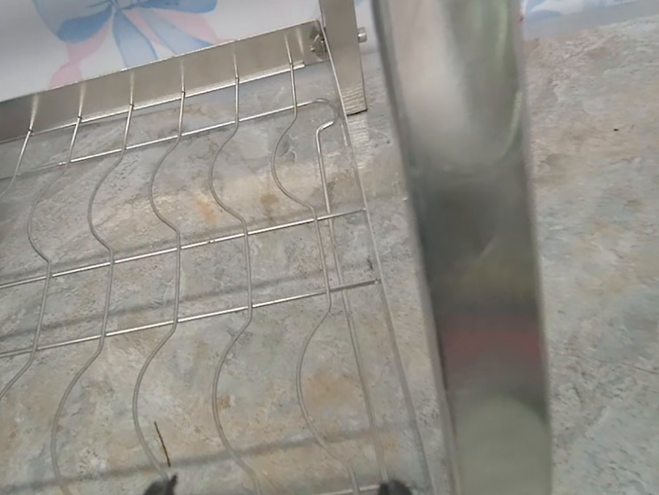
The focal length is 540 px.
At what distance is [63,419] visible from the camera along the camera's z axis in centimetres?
28.9

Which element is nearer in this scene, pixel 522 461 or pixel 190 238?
pixel 522 461

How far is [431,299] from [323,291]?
0.21 metres

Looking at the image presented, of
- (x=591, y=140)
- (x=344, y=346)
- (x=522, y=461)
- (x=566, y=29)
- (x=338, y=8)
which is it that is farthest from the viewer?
(x=566, y=29)

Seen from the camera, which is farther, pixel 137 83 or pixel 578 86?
pixel 578 86

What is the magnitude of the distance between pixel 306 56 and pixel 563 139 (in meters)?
0.17

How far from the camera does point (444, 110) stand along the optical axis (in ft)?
0.27

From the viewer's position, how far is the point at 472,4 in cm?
7.7

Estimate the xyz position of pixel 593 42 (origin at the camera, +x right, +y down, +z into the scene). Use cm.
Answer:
(17.7, -13.2, 37.8)

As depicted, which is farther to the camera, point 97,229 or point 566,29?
point 566,29

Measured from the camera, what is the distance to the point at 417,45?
0.08 meters

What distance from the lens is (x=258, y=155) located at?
1.215 ft

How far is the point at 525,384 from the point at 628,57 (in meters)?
0.34

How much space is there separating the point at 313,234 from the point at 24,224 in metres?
0.21

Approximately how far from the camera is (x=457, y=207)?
0.297 feet

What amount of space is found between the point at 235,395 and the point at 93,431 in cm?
7.8

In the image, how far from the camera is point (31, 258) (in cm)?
35.2

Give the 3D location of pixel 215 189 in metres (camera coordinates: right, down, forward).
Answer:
(-0.079, -0.038, 0.359)

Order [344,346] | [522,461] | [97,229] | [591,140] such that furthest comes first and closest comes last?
[97,229], [591,140], [344,346], [522,461]

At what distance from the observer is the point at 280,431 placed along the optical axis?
10.66 inches

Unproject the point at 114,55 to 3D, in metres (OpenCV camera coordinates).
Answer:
(-0.179, -0.149, 0.423)

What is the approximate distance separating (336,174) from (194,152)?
0.11 meters

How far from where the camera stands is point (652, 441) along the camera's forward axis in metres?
0.25
